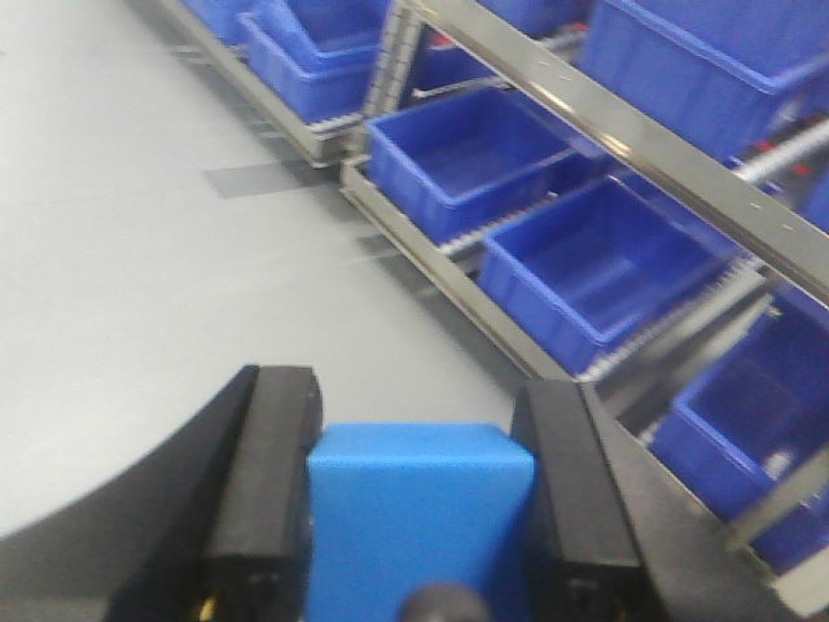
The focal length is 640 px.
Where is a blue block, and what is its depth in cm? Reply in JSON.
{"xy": [419, 504], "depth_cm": 9.9}
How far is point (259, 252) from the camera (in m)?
1.653
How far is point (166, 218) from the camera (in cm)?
165.9
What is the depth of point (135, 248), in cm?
156.6
